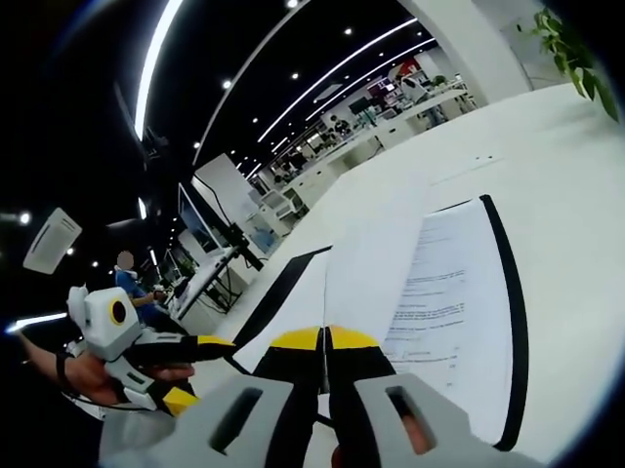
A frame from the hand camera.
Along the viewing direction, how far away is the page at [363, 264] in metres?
0.31 m

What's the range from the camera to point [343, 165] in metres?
2.88 m

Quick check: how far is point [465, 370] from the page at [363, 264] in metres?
0.22 m

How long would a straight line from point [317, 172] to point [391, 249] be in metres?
2.65 m

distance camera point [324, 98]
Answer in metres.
5.20 m

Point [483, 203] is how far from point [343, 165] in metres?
2.85 m

